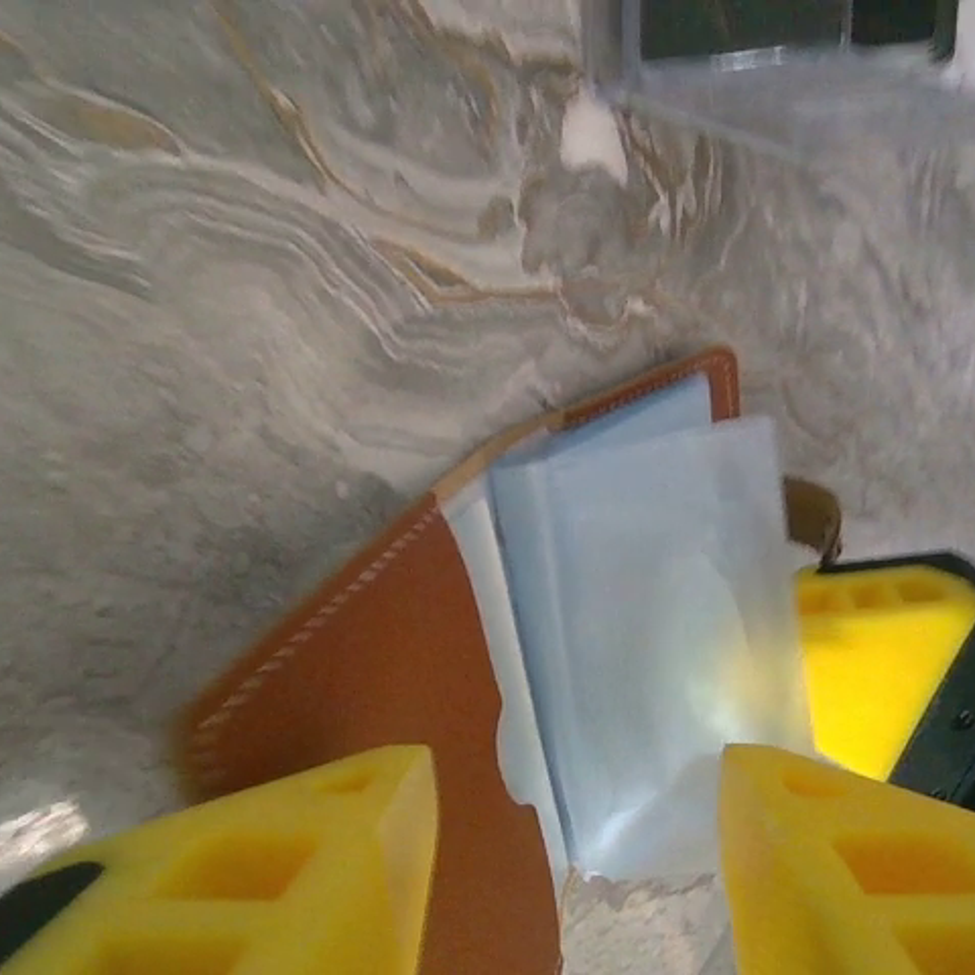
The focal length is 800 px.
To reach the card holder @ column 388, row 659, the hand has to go left.
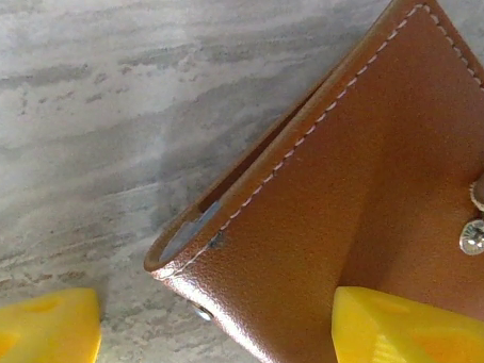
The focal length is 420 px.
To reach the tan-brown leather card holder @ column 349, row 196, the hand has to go right.
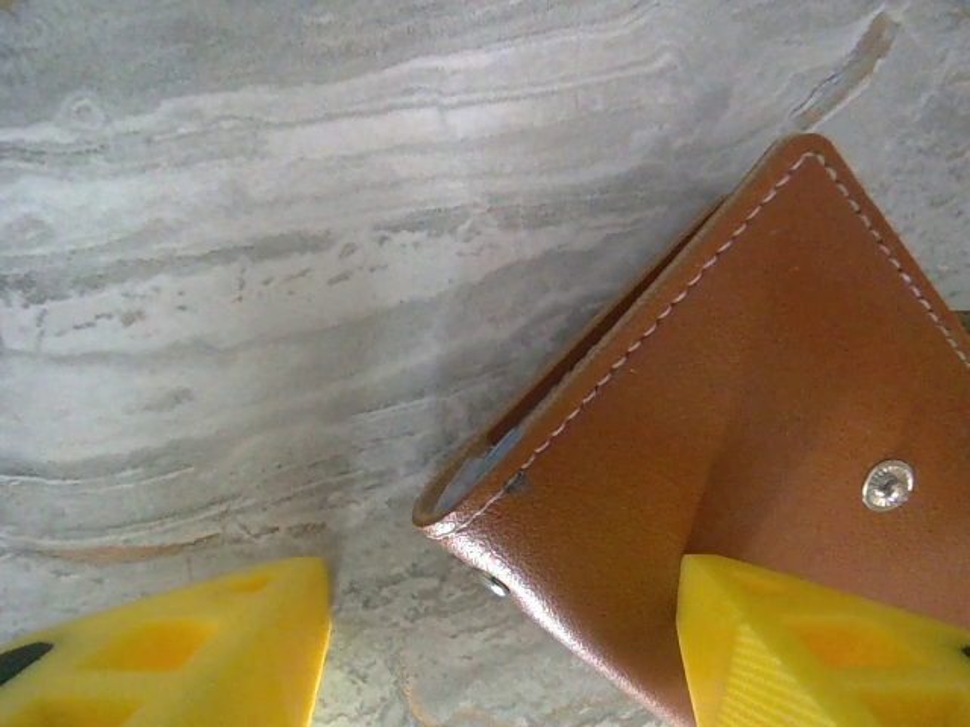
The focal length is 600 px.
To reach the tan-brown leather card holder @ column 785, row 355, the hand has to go right.
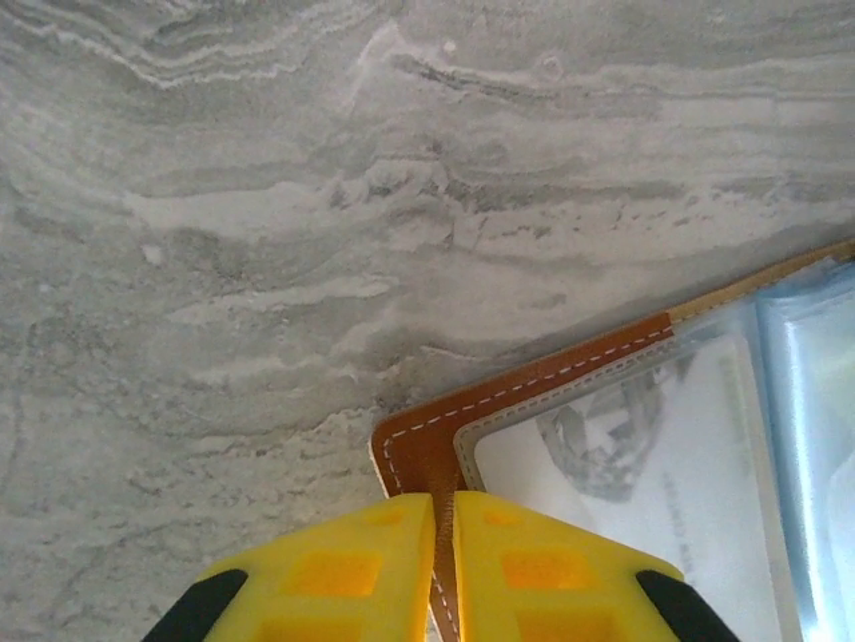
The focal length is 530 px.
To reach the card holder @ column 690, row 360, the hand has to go right.
